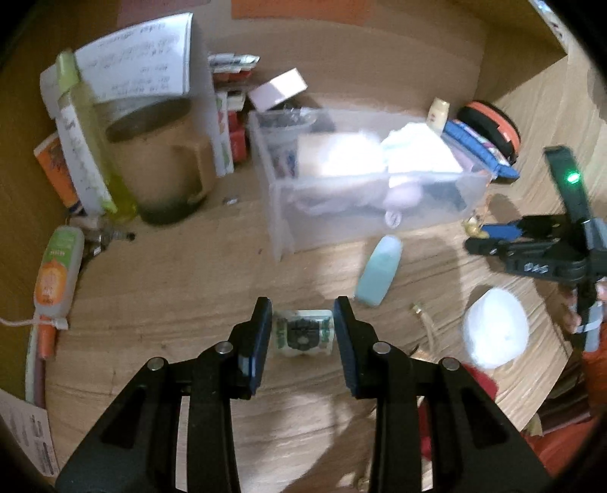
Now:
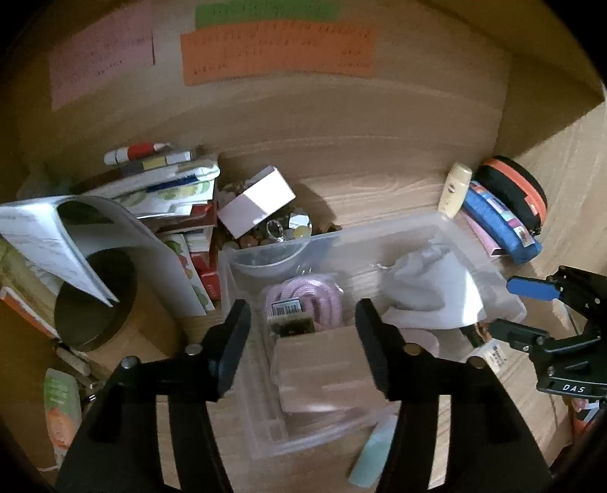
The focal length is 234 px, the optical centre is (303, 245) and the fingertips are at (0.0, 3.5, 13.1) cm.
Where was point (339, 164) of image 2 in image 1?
[340, 85]
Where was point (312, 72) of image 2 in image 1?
[323, 20]
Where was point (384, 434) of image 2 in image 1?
[390, 246]
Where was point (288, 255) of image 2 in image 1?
[300, 123]
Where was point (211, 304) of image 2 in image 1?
[231, 165]
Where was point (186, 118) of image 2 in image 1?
[229, 40]
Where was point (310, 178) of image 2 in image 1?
[317, 93]
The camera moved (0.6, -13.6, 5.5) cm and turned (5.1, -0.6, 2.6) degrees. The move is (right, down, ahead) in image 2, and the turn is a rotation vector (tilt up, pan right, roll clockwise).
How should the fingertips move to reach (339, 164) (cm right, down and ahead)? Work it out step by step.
Match in image 1: (340, 85)
Lens distortion: too large to triangulate
Estimated depth ≈ 28.6 cm
Right of the camera ≈ 4.6 cm
Down from the camera ≈ -10.5 cm
From the fingertips = (right, down, depth) - fingertips = (4.6, -10.5, 28.6) - (0.0, 3.5, 13.1) = (4.6, -14.0, 15.5) cm
Between the fingers? no
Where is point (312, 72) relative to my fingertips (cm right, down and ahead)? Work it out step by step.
Match in image 1: (323, 20)
Lens distortion: too large to triangulate
Estimated depth ≈ 19.9 cm
Right of the camera ≈ 0.9 cm
Down from the camera ≈ -18.4 cm
From the fingertips = (right, down, depth) - fingertips = (0.9, -18.4, 19.9) - (0.0, 3.5, 13.1) = (0.9, -21.9, 6.8) cm
Between the fingers? no
